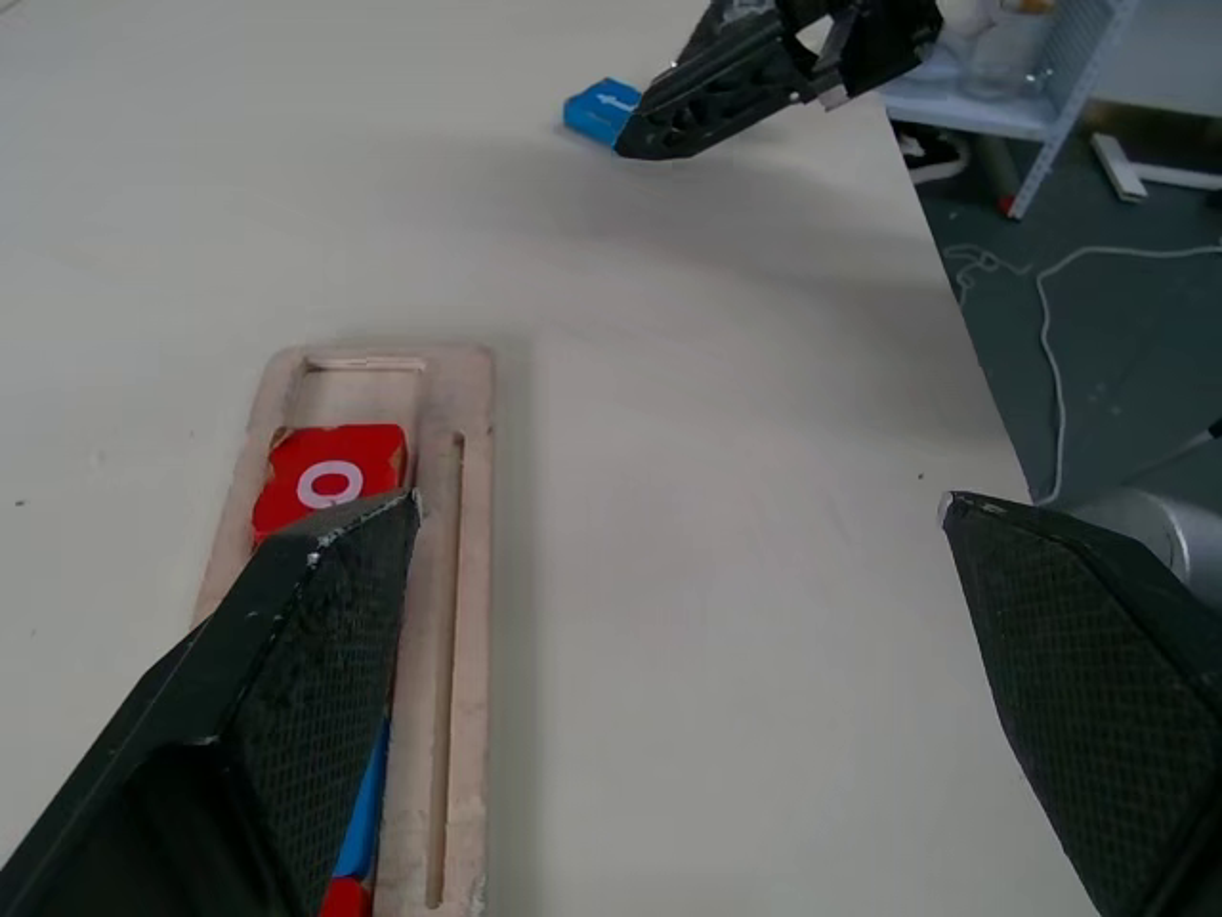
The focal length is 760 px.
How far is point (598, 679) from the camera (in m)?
0.16
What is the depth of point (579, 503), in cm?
18.3
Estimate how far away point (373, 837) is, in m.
0.13
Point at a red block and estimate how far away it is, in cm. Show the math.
Pixel: (329, 467)
Edges: (259, 494), (404, 435)
Span in pixels = √((404 - 259)² + (494 - 435)²) = 157 px
True span ≈ 3.4 cm
Distance = focal length × true span / span in pixels = 760 × 3.4 / 157 = 16.5 cm
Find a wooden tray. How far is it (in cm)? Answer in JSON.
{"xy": [430, 390], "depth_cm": 19.3}
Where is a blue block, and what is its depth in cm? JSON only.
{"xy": [596, 113], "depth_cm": 27.9}
